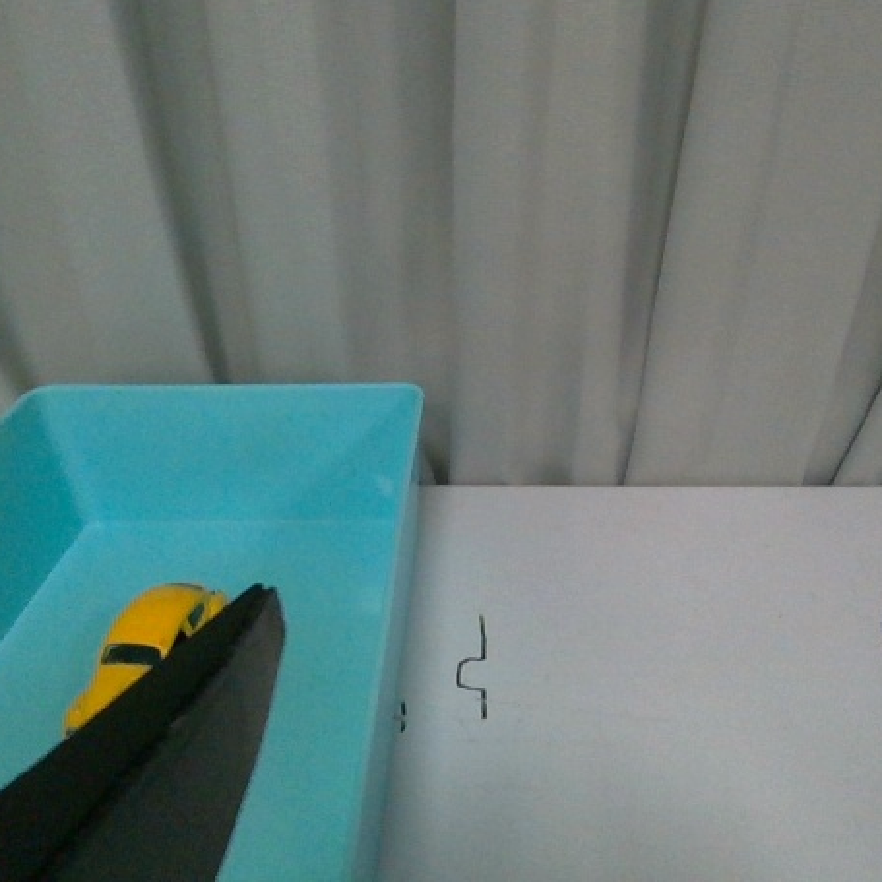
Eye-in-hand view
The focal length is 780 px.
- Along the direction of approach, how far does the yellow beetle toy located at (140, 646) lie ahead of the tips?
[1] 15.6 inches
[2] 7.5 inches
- 2
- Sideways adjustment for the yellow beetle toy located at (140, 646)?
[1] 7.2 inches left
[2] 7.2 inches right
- 1
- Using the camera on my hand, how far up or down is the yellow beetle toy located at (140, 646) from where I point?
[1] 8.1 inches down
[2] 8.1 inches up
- 1
